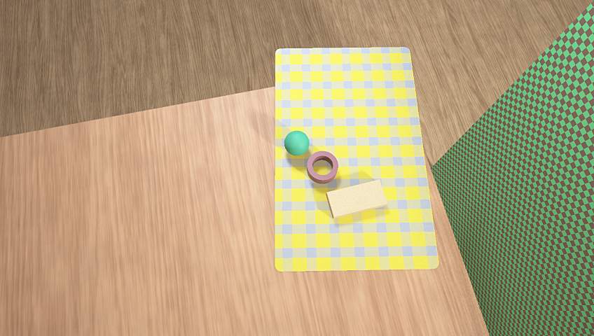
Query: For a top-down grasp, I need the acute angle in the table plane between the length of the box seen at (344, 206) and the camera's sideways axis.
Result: About 14°.
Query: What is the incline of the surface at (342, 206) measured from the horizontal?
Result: About 0°.
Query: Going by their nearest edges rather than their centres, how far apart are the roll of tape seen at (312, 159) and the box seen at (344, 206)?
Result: About 18 mm.
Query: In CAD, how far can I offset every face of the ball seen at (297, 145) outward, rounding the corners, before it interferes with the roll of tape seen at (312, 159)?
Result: About 11 mm.
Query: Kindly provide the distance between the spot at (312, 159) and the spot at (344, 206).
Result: About 87 mm.
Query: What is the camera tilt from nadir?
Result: About 20°.
